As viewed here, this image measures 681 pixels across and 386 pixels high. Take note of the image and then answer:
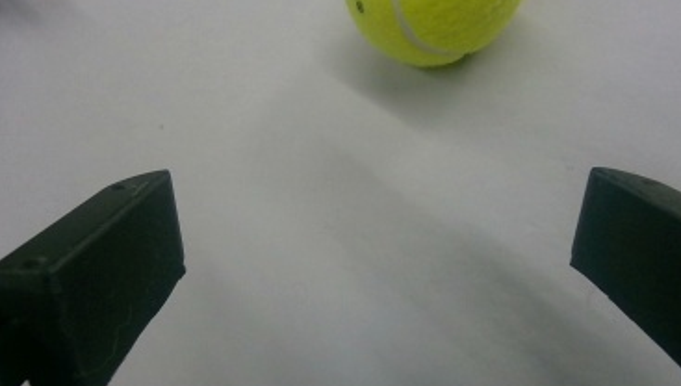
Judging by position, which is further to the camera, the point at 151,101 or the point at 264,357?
the point at 151,101

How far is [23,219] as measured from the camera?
7.68 inches

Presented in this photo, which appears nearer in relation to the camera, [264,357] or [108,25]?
[264,357]

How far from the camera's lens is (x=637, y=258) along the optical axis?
0.072 meters

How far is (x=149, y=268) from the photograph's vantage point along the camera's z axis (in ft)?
0.248

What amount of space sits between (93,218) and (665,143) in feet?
0.524

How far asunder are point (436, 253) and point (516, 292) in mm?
26

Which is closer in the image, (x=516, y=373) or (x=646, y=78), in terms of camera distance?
(x=516, y=373)

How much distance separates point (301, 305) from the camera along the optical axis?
138 mm

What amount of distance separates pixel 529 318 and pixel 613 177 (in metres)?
0.056

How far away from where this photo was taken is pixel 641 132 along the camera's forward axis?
131mm

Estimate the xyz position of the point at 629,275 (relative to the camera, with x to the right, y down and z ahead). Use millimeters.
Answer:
(54, 15, 74)

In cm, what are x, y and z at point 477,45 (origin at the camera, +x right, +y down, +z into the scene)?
(4.8, -5.1, 13.8)

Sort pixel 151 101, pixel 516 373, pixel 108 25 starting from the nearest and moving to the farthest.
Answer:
1. pixel 516 373
2. pixel 151 101
3. pixel 108 25

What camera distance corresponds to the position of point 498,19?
0.431 ft

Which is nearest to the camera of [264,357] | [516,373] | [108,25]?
[516,373]

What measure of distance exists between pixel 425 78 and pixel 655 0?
0.297ft

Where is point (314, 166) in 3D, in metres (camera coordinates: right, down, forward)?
(-0.010, -0.011, 0.159)

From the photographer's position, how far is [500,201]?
0.437 feet

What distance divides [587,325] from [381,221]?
0.069 m

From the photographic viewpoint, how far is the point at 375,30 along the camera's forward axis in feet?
0.454

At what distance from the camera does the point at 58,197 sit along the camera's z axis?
0.194 meters
